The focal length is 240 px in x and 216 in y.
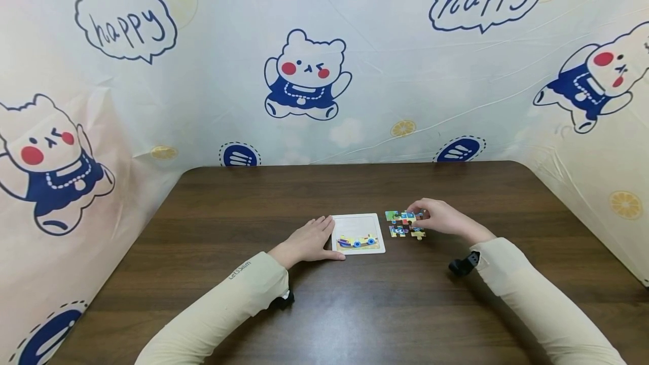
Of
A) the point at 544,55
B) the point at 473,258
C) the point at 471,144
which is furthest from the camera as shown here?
the point at 471,144

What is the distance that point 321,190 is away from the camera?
0.638 metres

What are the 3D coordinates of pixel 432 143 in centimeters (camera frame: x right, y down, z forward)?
(27.5, -12.0, 65.9)

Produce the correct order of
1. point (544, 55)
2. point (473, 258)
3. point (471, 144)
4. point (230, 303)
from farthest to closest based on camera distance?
point (471, 144)
point (544, 55)
point (473, 258)
point (230, 303)

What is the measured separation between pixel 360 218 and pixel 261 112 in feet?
1.211

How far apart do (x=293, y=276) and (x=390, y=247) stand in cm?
20.7

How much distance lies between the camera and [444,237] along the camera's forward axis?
1.715ft

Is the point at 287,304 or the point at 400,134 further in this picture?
the point at 400,134

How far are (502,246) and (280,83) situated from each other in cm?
53.4

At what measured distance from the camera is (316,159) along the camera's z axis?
0.716 meters

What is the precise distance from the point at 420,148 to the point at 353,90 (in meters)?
0.272

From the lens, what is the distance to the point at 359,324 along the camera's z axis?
0.392 metres

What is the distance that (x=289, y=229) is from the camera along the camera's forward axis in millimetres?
538

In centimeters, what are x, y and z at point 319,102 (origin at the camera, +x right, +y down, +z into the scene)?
(-3.3, -20.8, 56.0)

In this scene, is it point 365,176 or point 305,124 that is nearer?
point 305,124

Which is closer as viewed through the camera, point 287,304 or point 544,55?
point 287,304

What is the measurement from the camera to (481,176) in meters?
0.686

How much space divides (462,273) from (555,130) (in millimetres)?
488

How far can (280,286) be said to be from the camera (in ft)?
1.207

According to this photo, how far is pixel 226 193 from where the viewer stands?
0.642 meters

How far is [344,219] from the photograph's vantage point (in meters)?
0.553

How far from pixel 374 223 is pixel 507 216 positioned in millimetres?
318

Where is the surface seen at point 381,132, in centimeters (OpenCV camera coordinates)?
(12.9, -14.5, 63.2)
